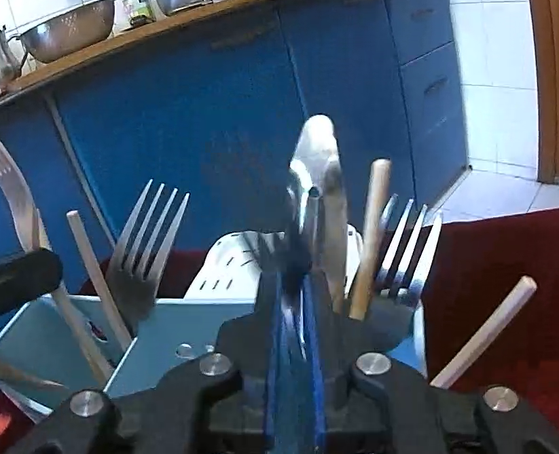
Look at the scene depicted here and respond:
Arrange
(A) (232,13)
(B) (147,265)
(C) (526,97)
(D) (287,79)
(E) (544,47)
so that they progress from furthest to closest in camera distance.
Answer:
(C) (526,97), (E) (544,47), (D) (287,79), (A) (232,13), (B) (147,265)

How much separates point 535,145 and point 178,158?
1.23 metres

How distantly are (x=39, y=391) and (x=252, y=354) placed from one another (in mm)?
137

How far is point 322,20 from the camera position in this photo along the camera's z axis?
83.1 centimetres

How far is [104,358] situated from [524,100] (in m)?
1.45

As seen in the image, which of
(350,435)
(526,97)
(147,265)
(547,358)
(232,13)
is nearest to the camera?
(350,435)

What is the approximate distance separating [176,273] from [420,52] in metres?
1.03

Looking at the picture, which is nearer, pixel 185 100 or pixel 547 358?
pixel 547 358

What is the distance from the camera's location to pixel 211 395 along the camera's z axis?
7.5cm

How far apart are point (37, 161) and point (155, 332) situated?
0.49 metres

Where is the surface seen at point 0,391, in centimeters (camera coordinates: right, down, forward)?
(-27.3, 17.2, 32.1)

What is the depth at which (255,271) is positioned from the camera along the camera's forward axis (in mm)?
269

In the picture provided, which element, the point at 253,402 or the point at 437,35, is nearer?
the point at 253,402

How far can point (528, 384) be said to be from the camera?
221 millimetres

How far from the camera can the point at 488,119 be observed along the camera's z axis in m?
1.34

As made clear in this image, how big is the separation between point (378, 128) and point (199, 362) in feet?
3.46

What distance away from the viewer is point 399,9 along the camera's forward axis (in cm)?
100.3

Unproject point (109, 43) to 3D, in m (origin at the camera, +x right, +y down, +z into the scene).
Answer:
(-0.260, -0.269, 0.547)

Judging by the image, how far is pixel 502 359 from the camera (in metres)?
0.24

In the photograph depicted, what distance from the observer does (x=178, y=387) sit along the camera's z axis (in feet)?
0.25

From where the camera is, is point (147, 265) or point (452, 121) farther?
point (452, 121)

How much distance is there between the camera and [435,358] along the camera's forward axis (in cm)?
26.5

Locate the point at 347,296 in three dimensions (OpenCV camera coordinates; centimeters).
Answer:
(2.3, 2.4, 14.0)
